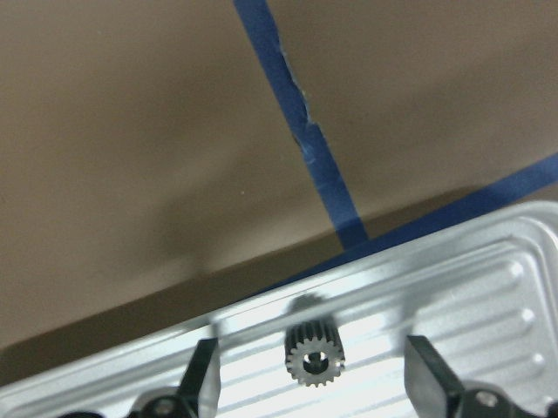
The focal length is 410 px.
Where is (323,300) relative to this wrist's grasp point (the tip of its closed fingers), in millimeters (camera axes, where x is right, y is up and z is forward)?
(4, 24, -9)

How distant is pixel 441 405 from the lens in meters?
0.115

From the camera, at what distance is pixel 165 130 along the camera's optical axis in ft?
0.467

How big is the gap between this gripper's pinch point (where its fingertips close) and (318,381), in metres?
0.017

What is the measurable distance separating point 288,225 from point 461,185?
6.4 cm

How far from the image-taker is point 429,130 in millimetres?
142

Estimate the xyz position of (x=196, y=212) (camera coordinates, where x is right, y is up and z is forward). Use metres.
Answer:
(-0.031, -0.001, 0.148)

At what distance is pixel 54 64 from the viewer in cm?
13.9

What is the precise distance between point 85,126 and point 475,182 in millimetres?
140

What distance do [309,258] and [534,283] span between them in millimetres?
85

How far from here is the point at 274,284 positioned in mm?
152

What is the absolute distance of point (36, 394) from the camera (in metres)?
0.155

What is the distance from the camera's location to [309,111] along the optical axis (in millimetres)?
141

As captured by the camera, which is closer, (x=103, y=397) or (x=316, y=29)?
(x=316, y=29)

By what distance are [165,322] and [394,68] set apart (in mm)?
125

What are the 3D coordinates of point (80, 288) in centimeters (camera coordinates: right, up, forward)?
(-7.6, -3.0, 15.3)

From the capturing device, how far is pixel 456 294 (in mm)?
152

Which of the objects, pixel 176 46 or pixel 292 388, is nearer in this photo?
pixel 176 46

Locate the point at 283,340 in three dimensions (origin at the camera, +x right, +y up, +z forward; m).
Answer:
(0.001, -0.050, 0.154)

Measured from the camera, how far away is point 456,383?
0.116 metres

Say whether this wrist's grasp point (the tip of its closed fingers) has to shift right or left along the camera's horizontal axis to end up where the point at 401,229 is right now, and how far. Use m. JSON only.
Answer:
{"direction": "right", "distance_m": 0.032}

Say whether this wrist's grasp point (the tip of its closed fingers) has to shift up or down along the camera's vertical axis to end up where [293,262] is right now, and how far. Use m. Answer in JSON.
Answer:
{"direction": "up", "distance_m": 0.038}

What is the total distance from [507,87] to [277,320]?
11.6 cm

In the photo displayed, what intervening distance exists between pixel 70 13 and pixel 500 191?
162mm
